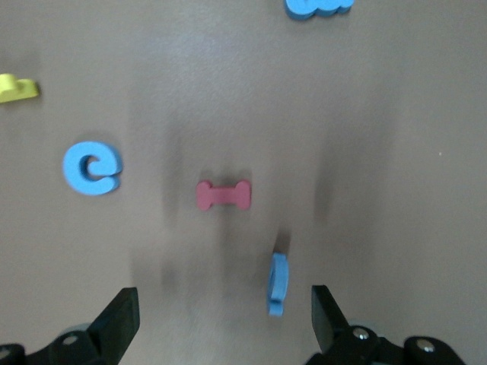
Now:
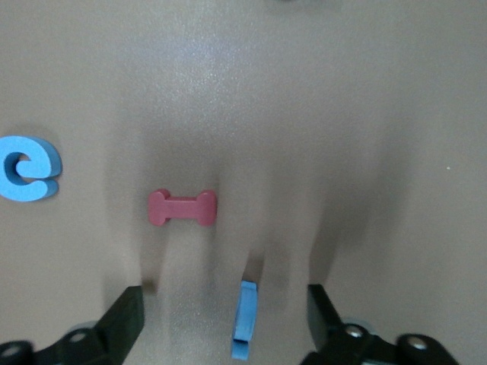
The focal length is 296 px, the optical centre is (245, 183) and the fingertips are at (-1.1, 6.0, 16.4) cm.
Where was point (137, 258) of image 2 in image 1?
[187, 238]
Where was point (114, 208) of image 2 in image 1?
[167, 197]
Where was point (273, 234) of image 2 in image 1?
[297, 214]
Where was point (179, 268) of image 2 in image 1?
[222, 244]
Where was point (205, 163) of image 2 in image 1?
[239, 157]
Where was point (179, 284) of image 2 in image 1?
[222, 258]
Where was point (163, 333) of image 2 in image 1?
[208, 299]
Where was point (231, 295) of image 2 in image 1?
[264, 266]
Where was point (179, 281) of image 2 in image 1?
[222, 256]
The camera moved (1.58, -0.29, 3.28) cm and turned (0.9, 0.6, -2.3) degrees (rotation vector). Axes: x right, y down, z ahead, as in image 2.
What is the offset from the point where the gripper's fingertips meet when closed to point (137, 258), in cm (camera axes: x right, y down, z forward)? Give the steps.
Match in image 1: (187, 238)
Lens distortion: small
Without the rotation = (187, 238) rotated by (-0.9, -0.6, 2.3) degrees = (181, 240)
Parallax in x = 181 − 137 = 44 px
Pixels from centre = 181 − 245 = -64 px
Depth = (focal length × move right − pixels from centre × move ahead) / parallax = (296 × 1.58 − (-64) × 3.28) / 44 = (467.68 − (-209.92)) / 44 = 677.6 / 44 = 15.4 cm
Right of the camera = (x − centre x) × depth / focal length = (137 − 245) × 15.4 / 296 = -5.6 cm
Down from the camera = (y − centre y) × depth / focal length = (258 − 183) × 15.4 / 296 = 3.9 cm
From the fingertips = (right, down, depth) − fingertips = (-5.6, 3.9, 15.4) − (-1.1, 6.0, 16.4) = (-4.5, -2.1, -1.0) cm
Is that point where the fingertips would close? no
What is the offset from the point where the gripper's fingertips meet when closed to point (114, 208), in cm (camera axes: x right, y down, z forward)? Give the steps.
Match in image 1: (167, 197)
Lens distortion: small
Without the rotation = (167, 197) rotated by (-0.9, -0.6, 2.3) degrees = (163, 198)
Parallax in x = 163 − 114 = 49 px
Pixels from centre = 163 − 245 = -82 px
Depth = (focal length × move right − pixels from centre × move ahead) / parallax = (296 × 1.58 − (-82) × 3.28) / 49 = (467.68 − (-268.96)) / 49 = 736.64 / 49 = 15.0 cm
Right of the camera = (x − centre x) × depth / focal length = (114 − 245) × 15.0 / 296 = -6.6 cm
Down from the camera = (y − centre y) × depth / focal length = (208 − 183) × 15.0 / 296 = 1.3 cm
From the fingertips = (right, down, depth) − fingertips = (-6.6, 1.3, 15.0) − (-1.1, 6.0, 16.4) = (-5.5, -4.7, -1.4) cm
Is that point where the fingertips would close? no
